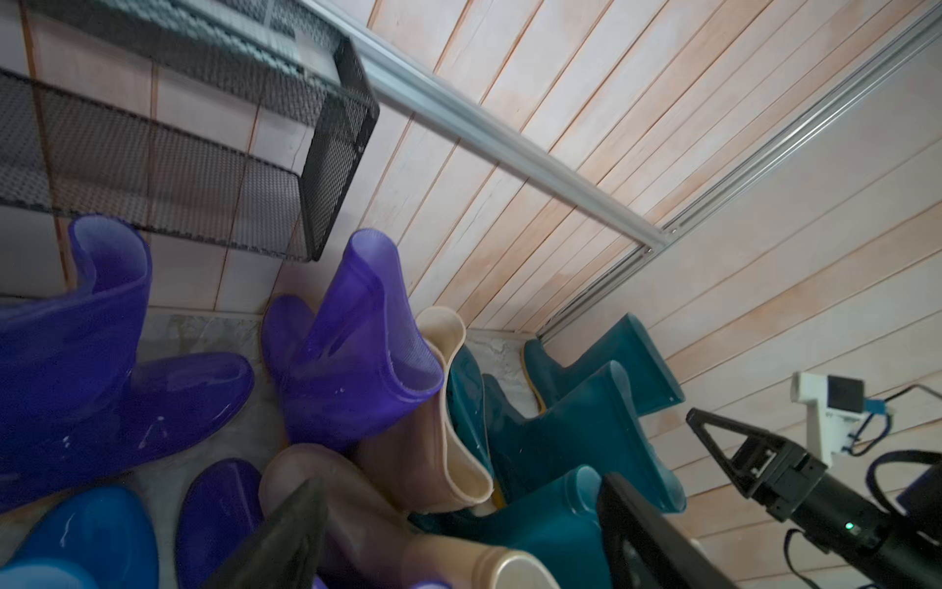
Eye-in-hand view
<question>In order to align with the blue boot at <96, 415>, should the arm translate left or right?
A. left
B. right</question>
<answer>A. left</answer>
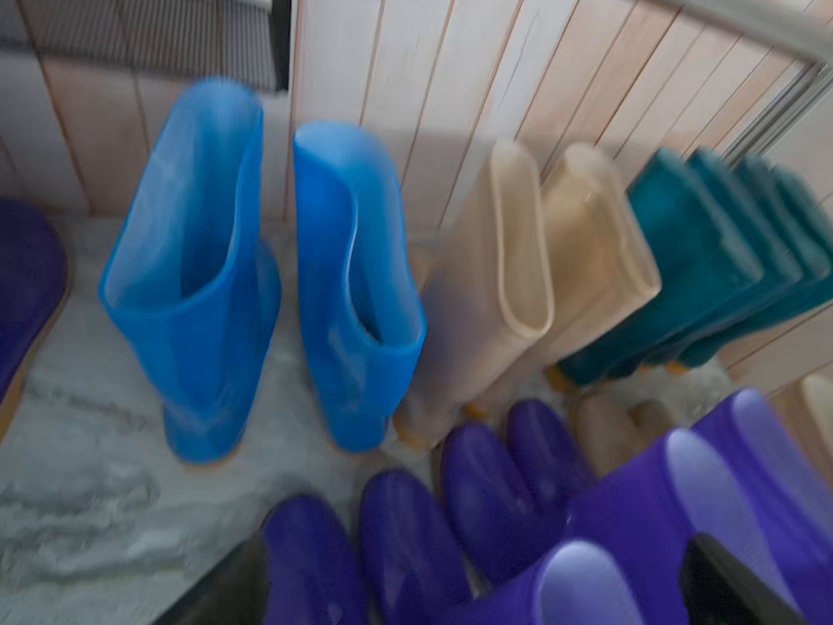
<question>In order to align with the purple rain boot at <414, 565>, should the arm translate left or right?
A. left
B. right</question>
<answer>A. left</answer>
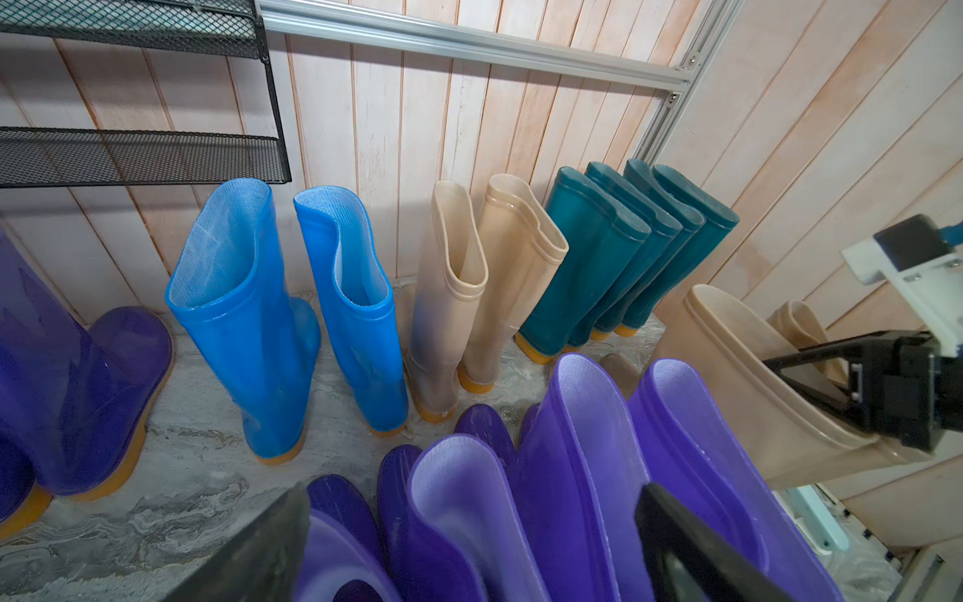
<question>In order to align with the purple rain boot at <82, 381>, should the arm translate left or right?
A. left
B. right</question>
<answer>A. left</answer>
